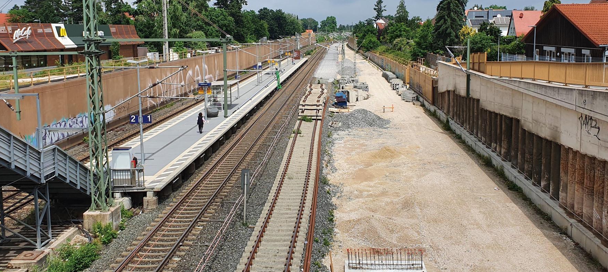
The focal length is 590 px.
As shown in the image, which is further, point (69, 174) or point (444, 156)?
point (444, 156)

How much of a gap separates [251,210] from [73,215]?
6878mm

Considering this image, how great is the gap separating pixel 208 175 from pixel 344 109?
2845 centimetres

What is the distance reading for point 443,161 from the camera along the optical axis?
111 ft

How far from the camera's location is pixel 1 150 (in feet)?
55.8

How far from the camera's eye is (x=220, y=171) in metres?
30.0

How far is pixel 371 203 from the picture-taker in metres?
25.7

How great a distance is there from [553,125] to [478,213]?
4727mm

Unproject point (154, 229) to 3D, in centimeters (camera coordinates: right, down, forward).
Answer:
(-531, 331, 2092)

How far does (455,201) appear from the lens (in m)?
25.8

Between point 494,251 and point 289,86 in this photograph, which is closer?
point 494,251

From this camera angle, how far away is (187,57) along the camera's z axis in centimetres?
6497

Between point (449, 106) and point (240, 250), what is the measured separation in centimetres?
3228

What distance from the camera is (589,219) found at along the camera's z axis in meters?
20.2

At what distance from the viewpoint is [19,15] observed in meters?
80.2

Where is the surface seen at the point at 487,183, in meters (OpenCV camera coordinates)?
(9.09, 2.34, 28.86)

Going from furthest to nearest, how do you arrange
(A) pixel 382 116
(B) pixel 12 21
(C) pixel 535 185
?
(B) pixel 12 21 > (A) pixel 382 116 > (C) pixel 535 185

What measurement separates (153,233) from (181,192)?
545cm

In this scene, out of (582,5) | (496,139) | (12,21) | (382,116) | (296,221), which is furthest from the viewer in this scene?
(12,21)

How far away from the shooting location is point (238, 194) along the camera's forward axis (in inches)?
1029

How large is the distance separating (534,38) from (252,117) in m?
23.5

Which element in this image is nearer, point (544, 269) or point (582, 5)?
point (544, 269)

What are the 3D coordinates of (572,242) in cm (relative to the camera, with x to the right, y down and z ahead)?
(941, 375, 2035)
